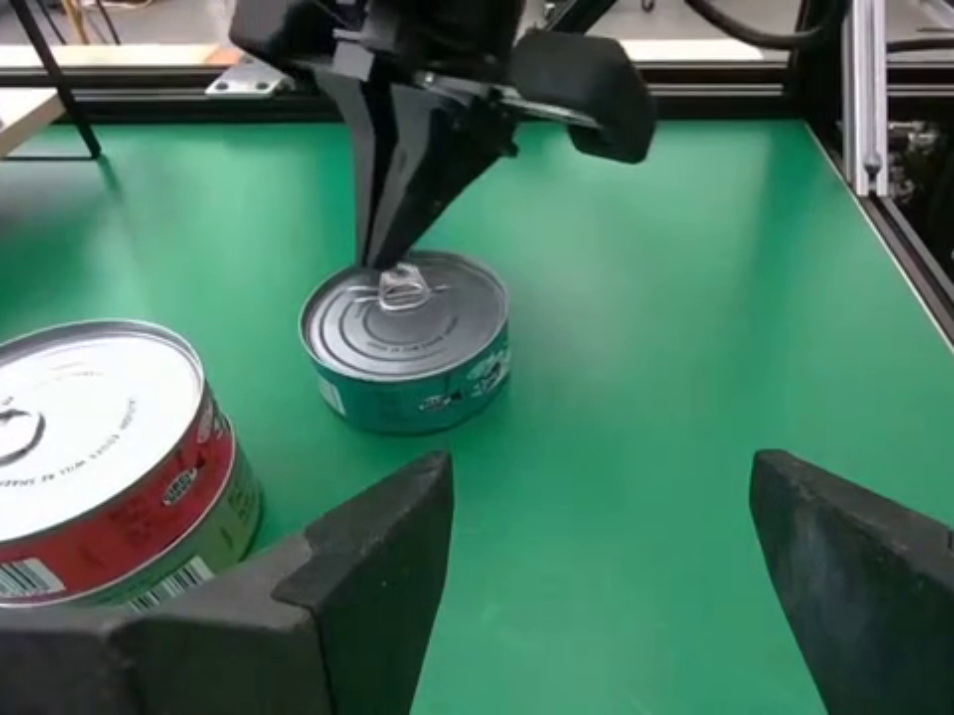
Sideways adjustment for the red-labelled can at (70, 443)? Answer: 0.145 m to the left.
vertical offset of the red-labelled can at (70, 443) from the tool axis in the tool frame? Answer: 0.028 m down.
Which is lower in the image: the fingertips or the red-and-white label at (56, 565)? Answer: The red-and-white label at (56, 565).
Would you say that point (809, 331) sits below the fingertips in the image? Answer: No.
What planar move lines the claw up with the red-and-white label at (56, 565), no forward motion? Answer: 0.137 m to the left and 0.050 m down.
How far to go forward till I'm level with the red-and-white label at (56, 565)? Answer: Approximately 0.040 m.
